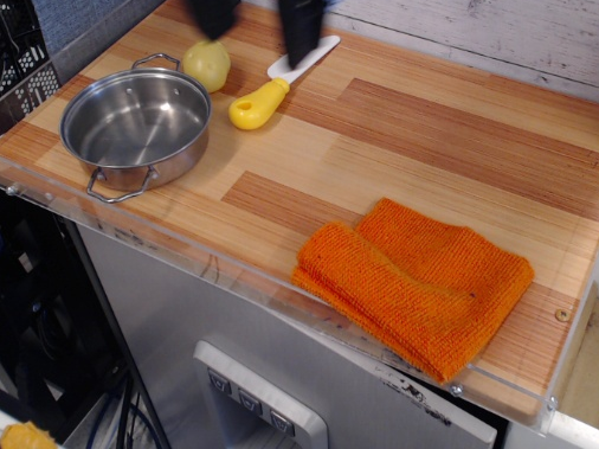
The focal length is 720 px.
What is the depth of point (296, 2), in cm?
33.3
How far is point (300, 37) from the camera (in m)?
0.350
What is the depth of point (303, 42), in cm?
35.3
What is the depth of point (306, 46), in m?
0.358
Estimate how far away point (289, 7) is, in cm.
33.7
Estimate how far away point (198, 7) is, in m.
0.378
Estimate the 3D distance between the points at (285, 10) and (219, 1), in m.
0.063
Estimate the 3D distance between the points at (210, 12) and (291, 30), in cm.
6.0
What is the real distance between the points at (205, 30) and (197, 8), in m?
0.014
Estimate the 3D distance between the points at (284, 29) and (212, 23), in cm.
5.7
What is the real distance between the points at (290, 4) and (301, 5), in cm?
0.5
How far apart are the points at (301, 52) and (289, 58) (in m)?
0.010
